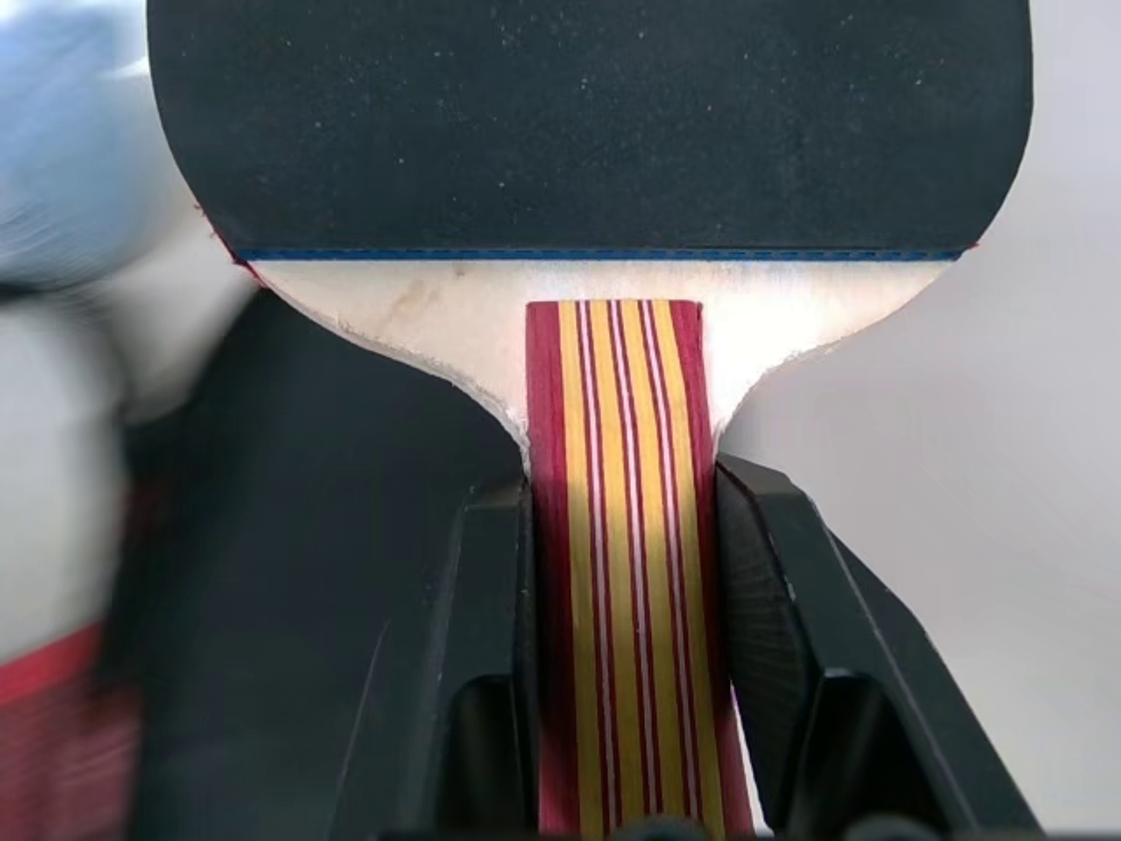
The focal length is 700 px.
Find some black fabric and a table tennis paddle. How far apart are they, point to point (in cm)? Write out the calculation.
Black fabric: pixel (333, 123), depth ~ 9.7 cm
Table tennis paddle: pixel (592, 211), depth ~ 10.1 cm
Offset in the image plane ~ 3.8 cm
Depth offset = 10.1 - 9.7 = 0.4 cm
Distance = sqrt(offset in the image plane**2 + depth offset**2) = sqrt(3.8**2 + 0.4**2) = 3.8 cm
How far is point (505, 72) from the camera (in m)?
0.10
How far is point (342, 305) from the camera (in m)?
0.10
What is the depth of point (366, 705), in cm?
6.1
